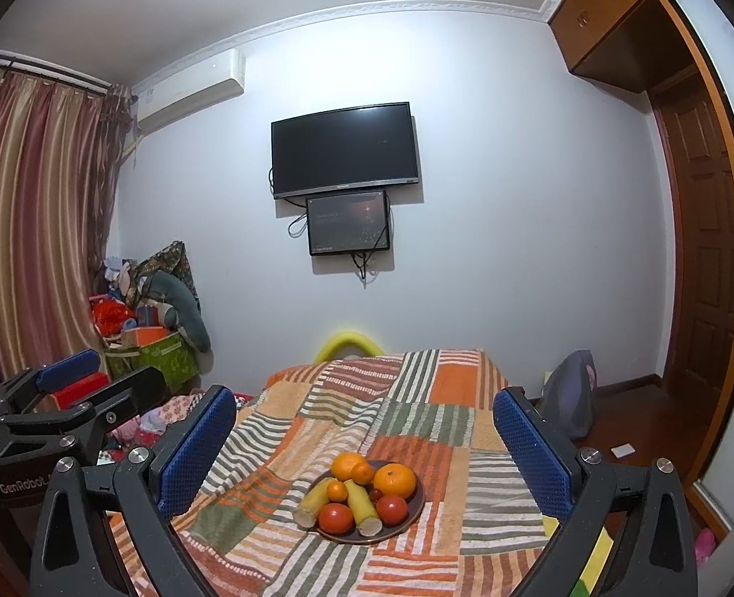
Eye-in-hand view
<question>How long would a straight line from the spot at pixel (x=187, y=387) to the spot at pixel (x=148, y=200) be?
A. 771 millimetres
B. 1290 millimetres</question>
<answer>B. 1290 millimetres</answer>
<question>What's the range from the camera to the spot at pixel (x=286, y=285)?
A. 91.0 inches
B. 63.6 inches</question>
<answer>B. 63.6 inches</answer>
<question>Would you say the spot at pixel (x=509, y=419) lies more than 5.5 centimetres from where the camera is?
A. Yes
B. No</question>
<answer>A. Yes</answer>
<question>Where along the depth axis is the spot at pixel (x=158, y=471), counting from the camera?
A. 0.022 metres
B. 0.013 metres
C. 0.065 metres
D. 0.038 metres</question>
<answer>C. 0.065 metres</answer>
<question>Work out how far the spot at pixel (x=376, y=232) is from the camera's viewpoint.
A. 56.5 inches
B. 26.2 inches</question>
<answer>A. 56.5 inches</answer>
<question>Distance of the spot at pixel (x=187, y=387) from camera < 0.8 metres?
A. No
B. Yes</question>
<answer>A. No</answer>
